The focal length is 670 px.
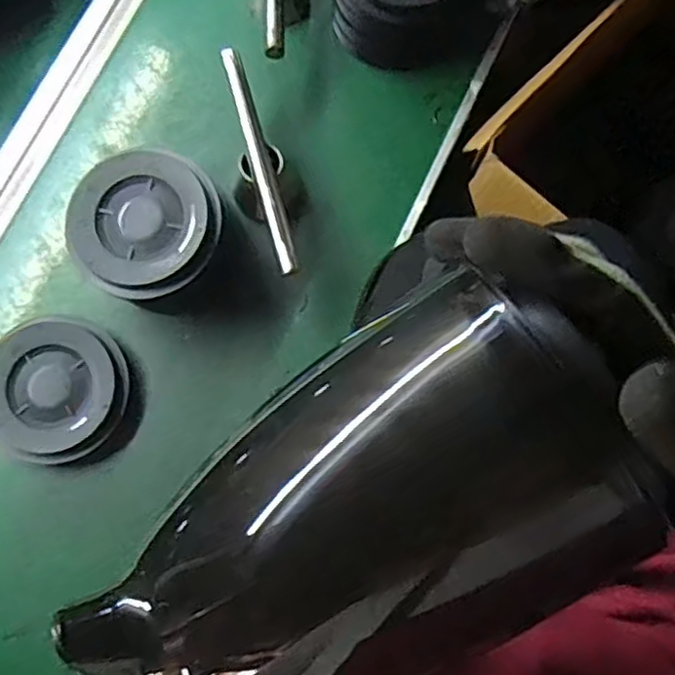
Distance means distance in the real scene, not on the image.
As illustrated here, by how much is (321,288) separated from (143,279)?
0.159 m

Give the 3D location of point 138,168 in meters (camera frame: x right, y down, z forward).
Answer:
(-0.157, -0.133, 0.531)

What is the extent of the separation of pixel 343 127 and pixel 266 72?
0.089 meters

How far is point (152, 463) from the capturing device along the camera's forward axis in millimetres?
593

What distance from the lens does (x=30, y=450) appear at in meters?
0.548

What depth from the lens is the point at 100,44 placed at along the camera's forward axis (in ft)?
2.135

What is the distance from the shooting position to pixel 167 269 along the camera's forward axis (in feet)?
1.721

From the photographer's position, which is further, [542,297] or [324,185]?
[324,185]

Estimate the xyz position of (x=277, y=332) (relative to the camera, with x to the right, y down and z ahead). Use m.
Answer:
(-0.054, -0.005, 0.601)

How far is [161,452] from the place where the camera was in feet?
1.955

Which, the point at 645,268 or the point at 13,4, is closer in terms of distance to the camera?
the point at 13,4

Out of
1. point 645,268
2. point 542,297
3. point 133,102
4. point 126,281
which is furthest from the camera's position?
point 645,268

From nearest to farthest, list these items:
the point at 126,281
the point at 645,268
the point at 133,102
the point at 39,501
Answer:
the point at 126,281 < the point at 39,501 < the point at 133,102 < the point at 645,268

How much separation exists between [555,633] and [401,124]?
0.454 metres

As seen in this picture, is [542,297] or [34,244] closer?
[542,297]

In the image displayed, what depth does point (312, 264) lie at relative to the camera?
609 millimetres

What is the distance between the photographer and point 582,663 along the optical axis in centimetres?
39.1

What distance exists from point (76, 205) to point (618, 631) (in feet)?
1.620

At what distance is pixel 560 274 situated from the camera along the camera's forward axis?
0.710 ft

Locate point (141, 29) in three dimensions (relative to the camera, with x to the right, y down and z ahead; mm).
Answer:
(-190, -300, 655)

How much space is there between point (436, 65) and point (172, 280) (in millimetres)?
336

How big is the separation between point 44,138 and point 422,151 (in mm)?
354

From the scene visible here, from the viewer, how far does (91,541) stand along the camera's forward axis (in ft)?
1.898
